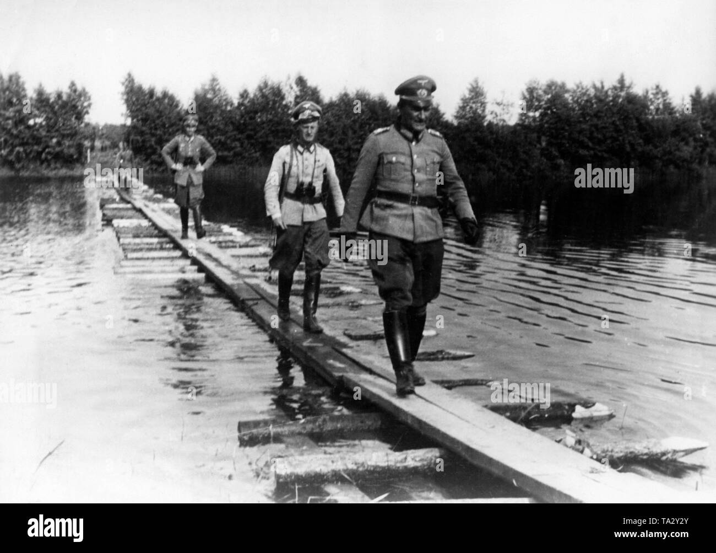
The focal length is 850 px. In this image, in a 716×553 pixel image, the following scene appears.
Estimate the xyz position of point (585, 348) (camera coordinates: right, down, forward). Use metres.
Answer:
(2.37, 0.75, 8.88)

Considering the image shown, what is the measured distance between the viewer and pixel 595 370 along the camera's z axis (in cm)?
800

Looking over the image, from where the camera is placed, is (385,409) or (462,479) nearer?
(462,479)

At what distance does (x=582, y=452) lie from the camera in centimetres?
519

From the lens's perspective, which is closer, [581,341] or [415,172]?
[415,172]

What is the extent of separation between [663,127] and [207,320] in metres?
46.1

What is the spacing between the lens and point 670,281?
44.0 feet

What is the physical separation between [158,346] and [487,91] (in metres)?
42.5

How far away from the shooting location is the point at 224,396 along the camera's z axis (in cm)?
680

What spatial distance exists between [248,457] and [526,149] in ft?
155

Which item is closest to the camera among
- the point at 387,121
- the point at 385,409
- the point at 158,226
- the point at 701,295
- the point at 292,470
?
the point at 292,470

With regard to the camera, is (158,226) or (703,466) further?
(158,226)

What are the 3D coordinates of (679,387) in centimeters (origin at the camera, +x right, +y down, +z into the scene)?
(280, 96, 741)

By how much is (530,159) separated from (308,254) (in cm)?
4431

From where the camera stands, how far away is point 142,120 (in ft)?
170

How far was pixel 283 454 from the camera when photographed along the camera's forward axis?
5.23 metres

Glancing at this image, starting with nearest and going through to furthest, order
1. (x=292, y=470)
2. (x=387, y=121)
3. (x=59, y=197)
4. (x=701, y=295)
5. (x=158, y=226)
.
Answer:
(x=292, y=470) < (x=701, y=295) < (x=158, y=226) < (x=59, y=197) < (x=387, y=121)

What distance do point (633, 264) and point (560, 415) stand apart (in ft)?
32.9

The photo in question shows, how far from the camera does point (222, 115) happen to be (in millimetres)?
54719

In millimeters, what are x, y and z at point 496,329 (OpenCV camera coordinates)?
(1584, 611, 9742)

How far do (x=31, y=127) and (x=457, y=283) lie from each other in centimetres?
3924

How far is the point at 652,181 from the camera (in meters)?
53.8

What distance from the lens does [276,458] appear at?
4.97 metres
